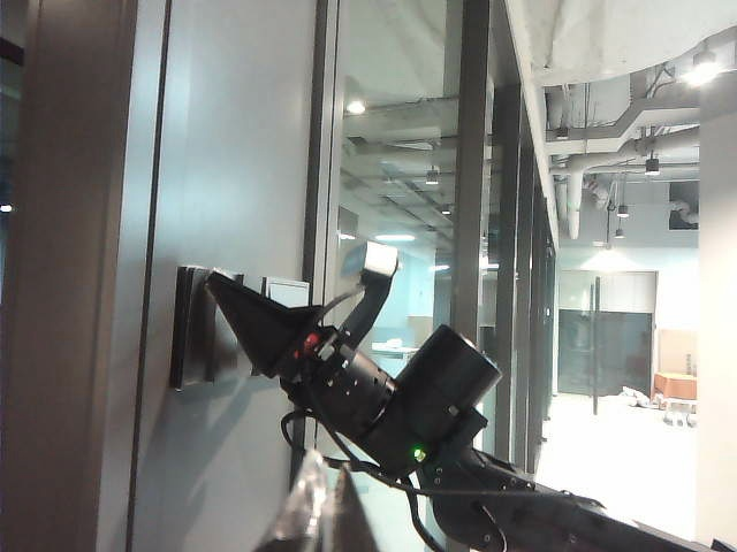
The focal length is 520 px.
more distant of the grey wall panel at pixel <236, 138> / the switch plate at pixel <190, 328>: grey wall panel
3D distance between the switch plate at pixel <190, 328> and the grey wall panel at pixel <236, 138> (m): 0.17
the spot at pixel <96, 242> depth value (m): 0.32
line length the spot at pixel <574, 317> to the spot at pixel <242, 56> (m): 5.07
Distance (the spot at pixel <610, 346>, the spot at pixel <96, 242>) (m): 5.25
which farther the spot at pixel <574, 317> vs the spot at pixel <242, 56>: spot at pixel <574, 317>
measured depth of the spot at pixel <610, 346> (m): 4.96
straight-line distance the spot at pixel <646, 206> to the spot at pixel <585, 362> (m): 1.58
